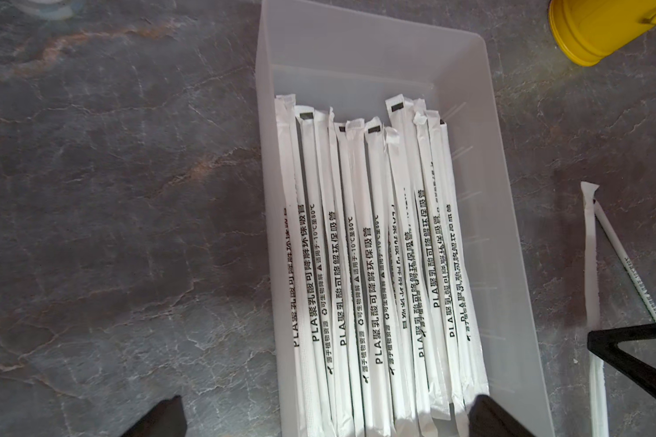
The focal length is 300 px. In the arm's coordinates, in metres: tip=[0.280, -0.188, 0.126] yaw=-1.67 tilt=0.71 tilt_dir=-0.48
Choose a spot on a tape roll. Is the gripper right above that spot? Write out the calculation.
Tape roll: at (55, 7)
Where the gripper would land: (283, 365)
Gap right in the image ≈ -0.147 m
Gap up in the image ≈ 0.207 m
Image right, in the arm's axes = (cos(yaw), sin(yaw)) = (cos(-1.67), sin(-1.67)) = (-0.099, -0.995)
Image up, in the arm's axes = (-sin(yaw), cos(yaw)) = (0.995, -0.099)
Move = gap right × image right + gap up × image up = -0.147 × (-0.099, -0.995) + 0.207 × (0.995, -0.099) = (0.221, 0.126) m
New position = tip + move = (0.280, -0.188) + (0.221, 0.126) = (0.501, -0.062) m
Length of the move = √(0.221² + 0.126²) = 0.254 m
Lined up (within 0.02 m)? 0.254 ≥ 0.02, so no
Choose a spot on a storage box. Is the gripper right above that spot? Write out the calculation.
Storage box: at (346, 58)
Where the gripper would land: (283, 365)
Gap right in the image ≈ 0.050 m
Gap up in the image ≈ 0.212 m
Image right, in the arm's axes = (cos(yaw), sin(yaw)) = (cos(-1.67), sin(-1.67)) = (-0.099, -0.995)
Image up, in the arm's axes = (-sin(yaw), cos(yaw)) = (0.995, -0.099)
Move = gap right × image right + gap up × image up = 0.050 × (-0.099, -0.995) + 0.212 × (0.995, -0.099) = (0.206, -0.071) m
New position = tip + move = (0.280, -0.188) + (0.206, -0.071) = (0.486, -0.259) m
Length of the move = √(0.206² + (-0.071)²) = 0.218 m
Lined up (within 0.02 m)? 0.218 ≥ 0.02, so no
